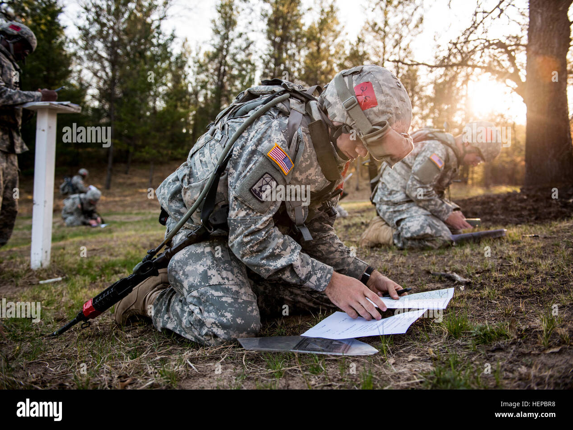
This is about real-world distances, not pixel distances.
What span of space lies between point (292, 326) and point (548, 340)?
4.55 ft

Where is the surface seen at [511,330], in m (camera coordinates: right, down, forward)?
(1.11, 0.57, 1.84)

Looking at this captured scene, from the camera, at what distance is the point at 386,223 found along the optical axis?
17.1 ft

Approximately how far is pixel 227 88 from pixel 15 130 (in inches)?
1011

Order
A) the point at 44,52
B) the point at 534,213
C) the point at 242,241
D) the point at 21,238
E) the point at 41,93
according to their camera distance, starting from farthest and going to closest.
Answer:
the point at 44,52 > the point at 21,238 > the point at 534,213 > the point at 41,93 > the point at 242,241

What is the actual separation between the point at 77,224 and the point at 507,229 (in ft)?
37.4

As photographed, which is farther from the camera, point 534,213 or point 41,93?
point 534,213

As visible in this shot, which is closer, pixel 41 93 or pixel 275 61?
pixel 41 93

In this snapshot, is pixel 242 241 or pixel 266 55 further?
pixel 266 55

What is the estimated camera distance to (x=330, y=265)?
278 centimetres

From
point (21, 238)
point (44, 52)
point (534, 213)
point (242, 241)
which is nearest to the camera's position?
point (242, 241)

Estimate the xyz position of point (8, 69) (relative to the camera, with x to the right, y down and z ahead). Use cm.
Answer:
(-310, -162, 414)

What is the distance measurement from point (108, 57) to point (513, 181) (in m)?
36.7

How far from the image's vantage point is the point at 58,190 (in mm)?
22187

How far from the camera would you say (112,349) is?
7.14 feet

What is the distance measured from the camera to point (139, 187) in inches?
938

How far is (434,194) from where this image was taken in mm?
4846

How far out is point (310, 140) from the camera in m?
2.26

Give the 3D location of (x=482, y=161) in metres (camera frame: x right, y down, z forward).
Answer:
(2.75, -0.76, 5.23)

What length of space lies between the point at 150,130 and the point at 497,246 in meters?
23.1

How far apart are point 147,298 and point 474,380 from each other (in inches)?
80.6

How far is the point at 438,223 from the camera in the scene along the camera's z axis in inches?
184

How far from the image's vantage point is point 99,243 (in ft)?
23.0
